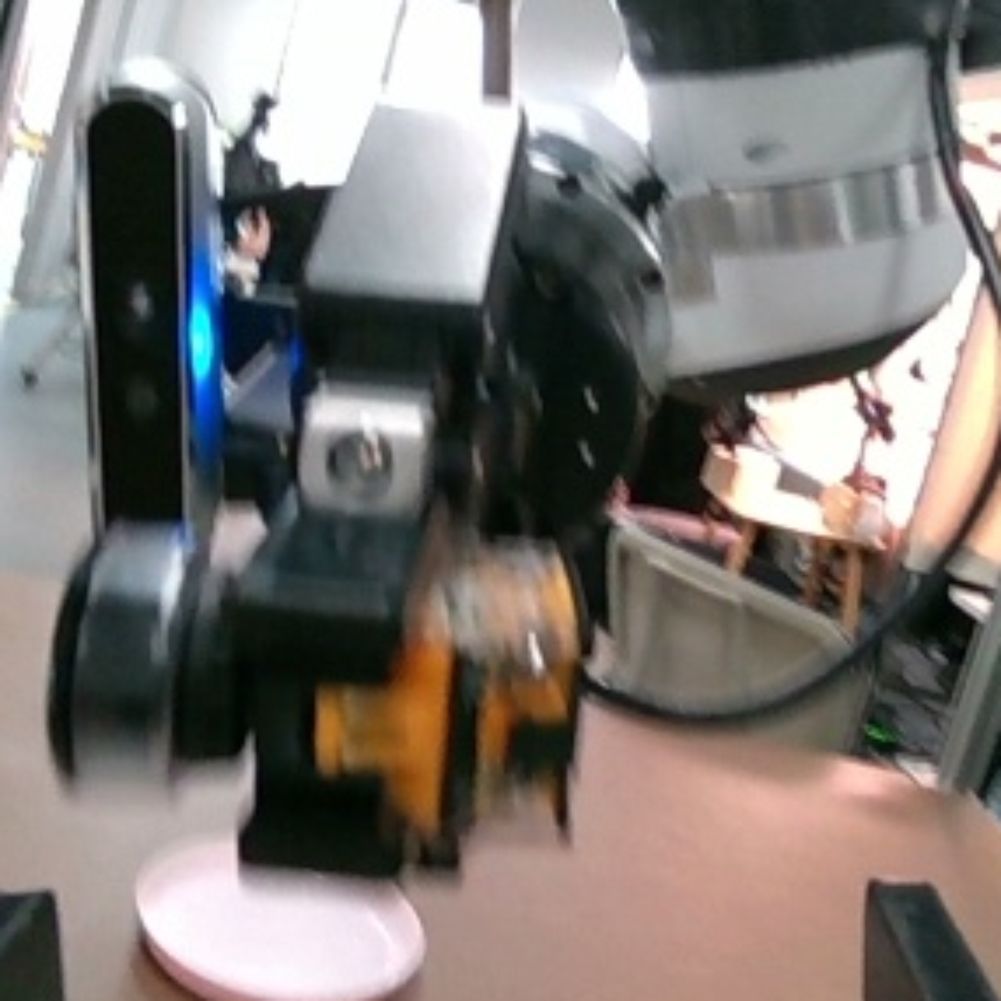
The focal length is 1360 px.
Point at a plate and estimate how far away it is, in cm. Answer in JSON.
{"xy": [271, 943], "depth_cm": 86.7}
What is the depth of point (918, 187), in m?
0.395
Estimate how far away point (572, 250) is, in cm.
31.9
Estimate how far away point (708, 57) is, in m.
0.397
